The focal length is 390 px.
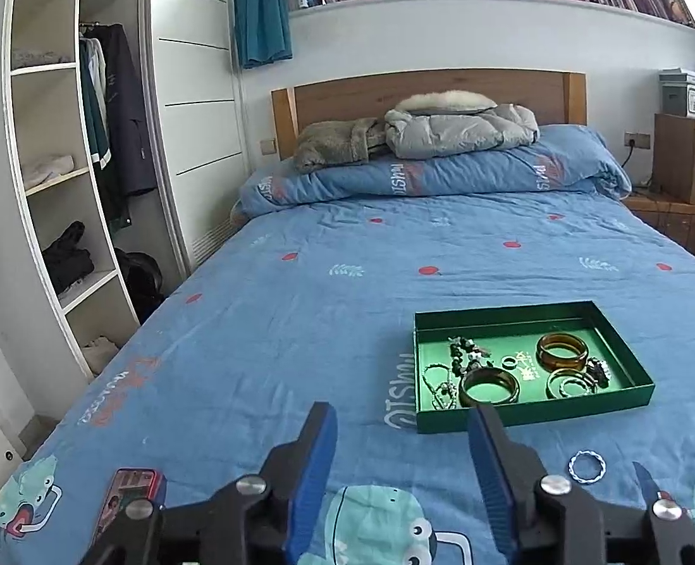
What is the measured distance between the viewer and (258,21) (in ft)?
5.36

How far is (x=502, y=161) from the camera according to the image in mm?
1322

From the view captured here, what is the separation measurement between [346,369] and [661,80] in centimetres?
218.7

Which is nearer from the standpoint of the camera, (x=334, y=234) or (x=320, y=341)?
(x=320, y=341)

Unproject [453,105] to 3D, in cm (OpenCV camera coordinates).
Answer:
(40.1, -72.0, 140.7)

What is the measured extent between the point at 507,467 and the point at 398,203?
1352mm

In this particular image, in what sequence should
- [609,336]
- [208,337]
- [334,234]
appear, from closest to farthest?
1. [609,336]
2. [208,337]
3. [334,234]

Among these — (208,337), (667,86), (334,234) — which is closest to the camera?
(208,337)

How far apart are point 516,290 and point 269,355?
0.46m

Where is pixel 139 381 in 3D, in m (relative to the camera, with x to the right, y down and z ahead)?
(-0.375, 0.166, 0.603)

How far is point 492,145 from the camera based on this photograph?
1316mm

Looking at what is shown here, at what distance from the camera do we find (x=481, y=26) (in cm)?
151.4

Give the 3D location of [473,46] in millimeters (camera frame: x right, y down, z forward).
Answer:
(567, -1166, 1568)

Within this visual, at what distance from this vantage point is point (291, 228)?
1253 mm

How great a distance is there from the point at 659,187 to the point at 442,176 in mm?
1289

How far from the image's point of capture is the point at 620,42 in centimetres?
134.8

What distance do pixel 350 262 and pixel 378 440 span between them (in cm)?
54.3

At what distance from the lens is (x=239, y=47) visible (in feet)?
5.65

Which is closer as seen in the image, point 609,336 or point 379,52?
point 609,336

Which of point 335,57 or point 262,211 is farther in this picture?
point 335,57

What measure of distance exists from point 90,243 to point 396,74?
59.19 inches

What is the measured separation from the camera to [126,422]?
510 millimetres

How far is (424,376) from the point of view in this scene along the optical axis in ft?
1.63
